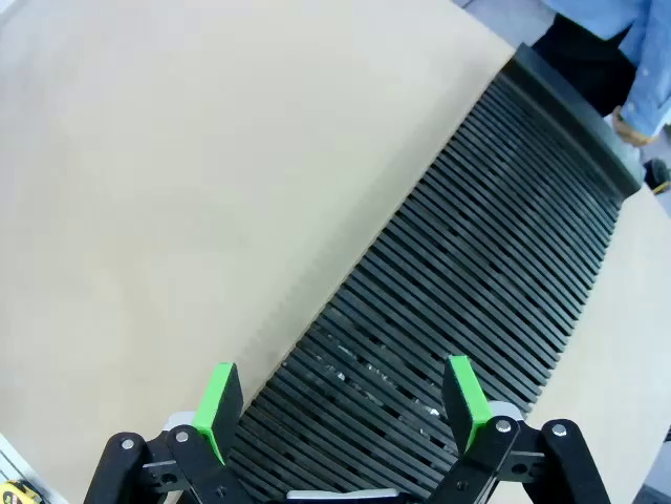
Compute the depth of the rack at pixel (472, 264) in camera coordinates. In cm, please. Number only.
26
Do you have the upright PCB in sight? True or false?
false
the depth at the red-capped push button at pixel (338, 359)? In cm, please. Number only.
no red-capped push button visible
